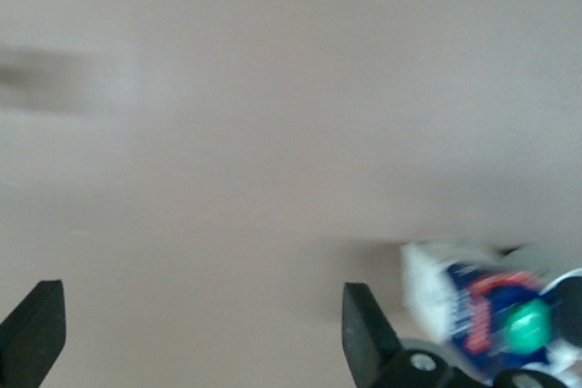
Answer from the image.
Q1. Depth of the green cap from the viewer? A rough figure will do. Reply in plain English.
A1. Close to 359 mm.

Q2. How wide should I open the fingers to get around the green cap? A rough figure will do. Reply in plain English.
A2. roughly 33 mm

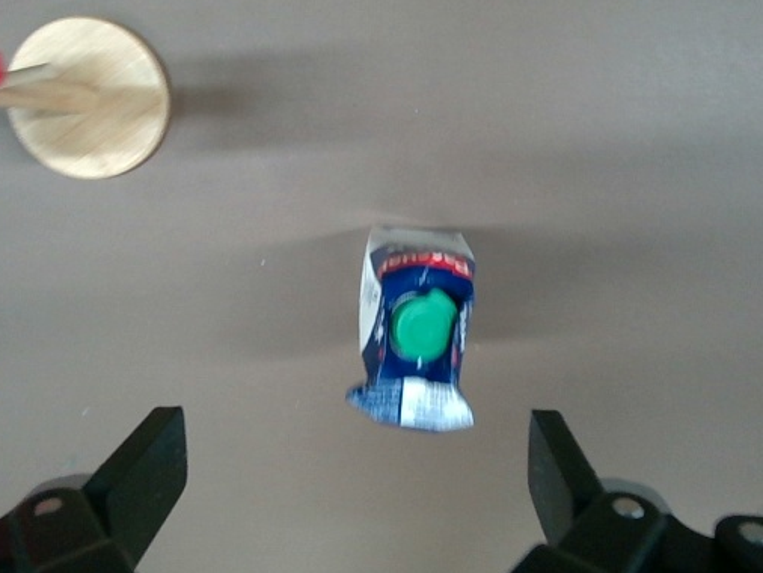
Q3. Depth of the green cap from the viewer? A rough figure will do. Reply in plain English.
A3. Close to 299 mm.

